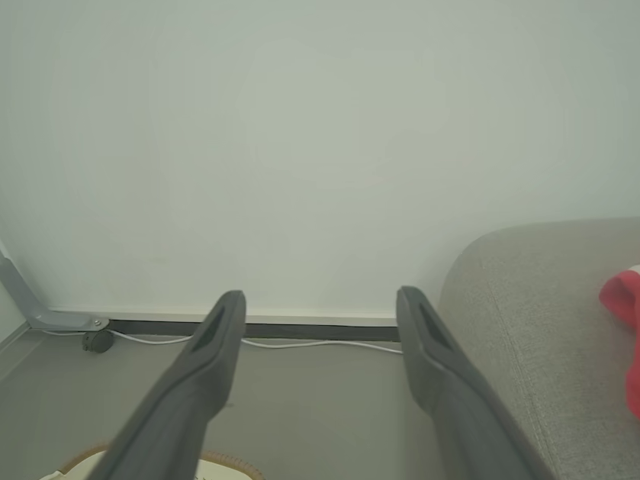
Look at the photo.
- depth of point (x=397, y=443)
Answer in a sentence.
- The camera is separated from point (x=397, y=443) by 591 mm.
- So how far away from us is point (x=14, y=317) in this picture? Answer in a sentence.
- Relative to the camera, point (x=14, y=317) sits at a depth of 835 mm.
- Which is farther away in this picture, point (x=403, y=10) or point (x=393, y=393)? Answer in a sentence.
- From the camera's viewpoint, the farther of point (x=403, y=10) and point (x=393, y=393) is point (x=393, y=393).
- If I'm looking through this camera, how far away is point (x=70, y=199)? Answer in a sentence.
- In this image, the depth of point (x=70, y=199) is roughly 727 mm.
- How far off is point (x=46, y=479) from whoever took this picture? Answer in a sentence.
- The distance from the camera to point (x=46, y=479) is 428 mm.
- camera to point (x=388, y=440) distance pls
Answer in a sentence.
- The camera's distance to point (x=388, y=440) comes out to 597 mm.
- Distance, point (x=388, y=440) to point (x=14, y=317)? Answer in a sentence.
- As the crow flies, point (x=388, y=440) to point (x=14, y=317) is 854 mm.
